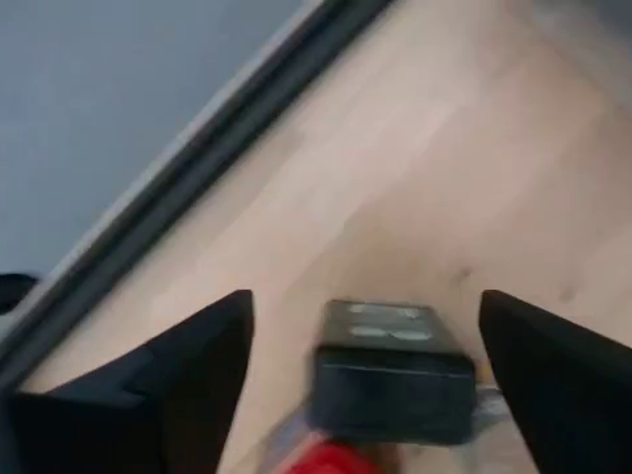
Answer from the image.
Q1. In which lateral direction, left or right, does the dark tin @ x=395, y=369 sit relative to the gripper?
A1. Right.

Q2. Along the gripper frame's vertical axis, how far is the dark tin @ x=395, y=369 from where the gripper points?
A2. 29 millimetres down.

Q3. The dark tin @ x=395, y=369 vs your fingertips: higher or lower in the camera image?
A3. Lower.

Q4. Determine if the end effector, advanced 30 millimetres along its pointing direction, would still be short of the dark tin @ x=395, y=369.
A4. No.

